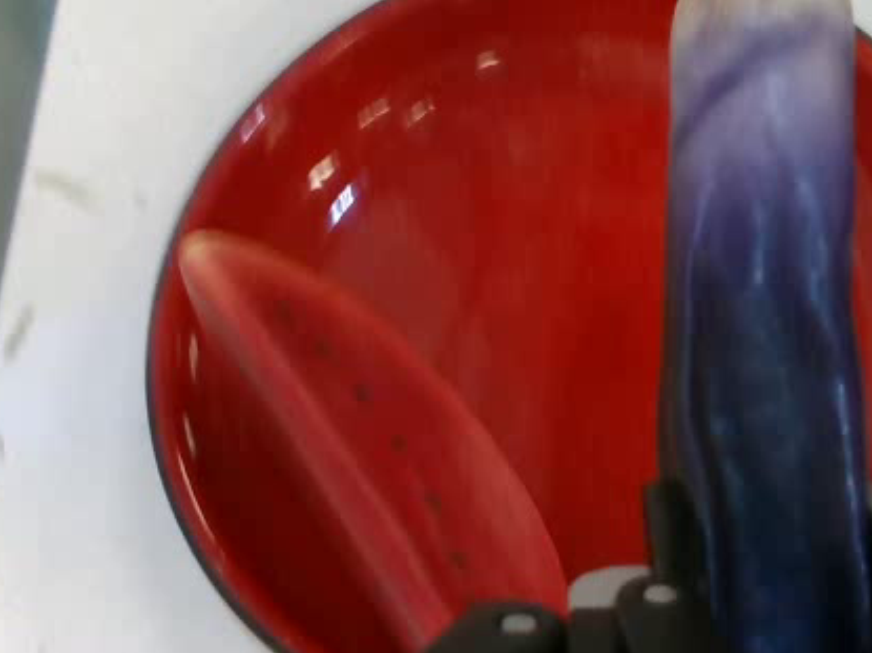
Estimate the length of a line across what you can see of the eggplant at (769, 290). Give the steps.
Real size ≈ 2.5 cm
Endpoints: (666, 294), (849, 288)
Size in the image = √((849 - 666)² + (294 - 288)²) = 183 px
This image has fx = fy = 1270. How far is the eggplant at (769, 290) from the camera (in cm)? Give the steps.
Distance = focal length × real size / size in the image = 1270 × 2.5 / 183 = 17.3 cm
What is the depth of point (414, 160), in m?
0.420
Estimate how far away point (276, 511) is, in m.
0.378
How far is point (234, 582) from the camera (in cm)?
35.4
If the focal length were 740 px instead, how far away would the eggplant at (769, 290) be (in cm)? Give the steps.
Distance = focal length × real size / size in the image = 740 × 2.5 / 183 = 10.1 cm
